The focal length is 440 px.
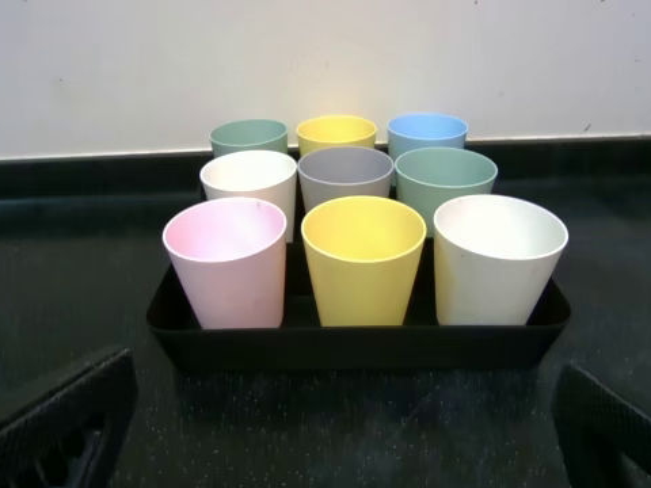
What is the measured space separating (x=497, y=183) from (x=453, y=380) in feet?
0.921

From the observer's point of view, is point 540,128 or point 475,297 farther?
point 540,128

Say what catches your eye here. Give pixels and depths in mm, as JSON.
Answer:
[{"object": "black rectangular tray", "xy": [358, 350], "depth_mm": 277}]

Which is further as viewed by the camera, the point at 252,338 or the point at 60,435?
the point at 252,338

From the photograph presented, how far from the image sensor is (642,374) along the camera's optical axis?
0.894ft

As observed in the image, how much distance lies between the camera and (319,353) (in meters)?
0.278

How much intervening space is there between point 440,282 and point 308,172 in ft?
0.567

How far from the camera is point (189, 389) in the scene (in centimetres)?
27.9

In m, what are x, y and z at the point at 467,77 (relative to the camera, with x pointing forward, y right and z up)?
(0.457, 0.147, 0.173)

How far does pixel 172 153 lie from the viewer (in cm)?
51.0

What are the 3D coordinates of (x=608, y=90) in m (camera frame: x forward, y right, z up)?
(0.461, 0.297, 0.162)

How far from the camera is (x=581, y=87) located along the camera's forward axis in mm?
461

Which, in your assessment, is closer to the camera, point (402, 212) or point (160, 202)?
point (402, 212)

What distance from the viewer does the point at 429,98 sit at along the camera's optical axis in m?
0.481

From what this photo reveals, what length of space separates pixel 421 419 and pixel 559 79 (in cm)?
38.9

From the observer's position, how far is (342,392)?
273 millimetres

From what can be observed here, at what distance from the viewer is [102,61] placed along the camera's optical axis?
46.2 cm

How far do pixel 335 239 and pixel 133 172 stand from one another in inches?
12.67
